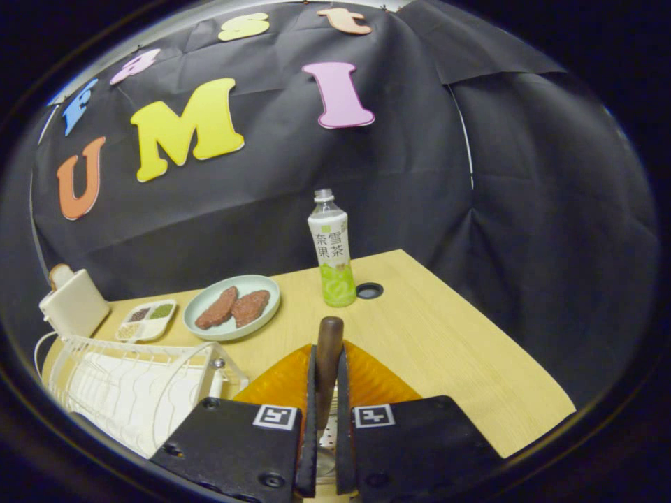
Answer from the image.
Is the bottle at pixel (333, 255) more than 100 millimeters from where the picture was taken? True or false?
true
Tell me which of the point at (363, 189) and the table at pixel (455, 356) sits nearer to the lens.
The closer one is the table at pixel (455, 356).
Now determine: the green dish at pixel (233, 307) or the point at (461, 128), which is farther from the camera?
That's the point at (461, 128).
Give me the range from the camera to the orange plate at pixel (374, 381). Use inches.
Close to 3.6 inches.
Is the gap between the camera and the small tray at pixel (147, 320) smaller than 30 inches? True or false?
true
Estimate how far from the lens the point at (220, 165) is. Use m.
I'd estimate 0.509 meters.
